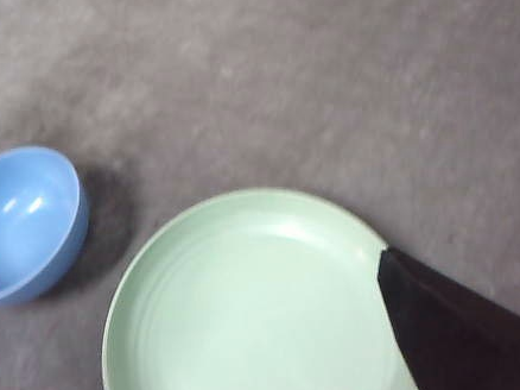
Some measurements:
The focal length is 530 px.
With respect to the fingers, the bowl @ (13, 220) is located on the left.
Lining up the fingers on the plate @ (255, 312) means moving them 49 millimetres right and 166 millimetres down.
Measured along the approach axis, the fingertips are short of the bowl by 314 millimetres.
The plate appears at a camera distance of 358 millimetres.
